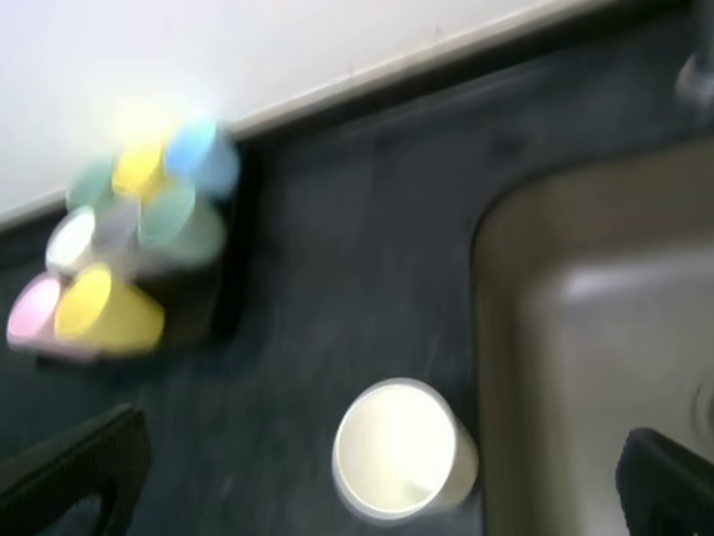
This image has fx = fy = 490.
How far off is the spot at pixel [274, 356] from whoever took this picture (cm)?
46.4 cm

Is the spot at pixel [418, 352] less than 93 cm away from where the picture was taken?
Yes

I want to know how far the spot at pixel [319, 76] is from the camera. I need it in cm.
52.8 cm

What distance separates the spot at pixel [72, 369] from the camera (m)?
0.613 m

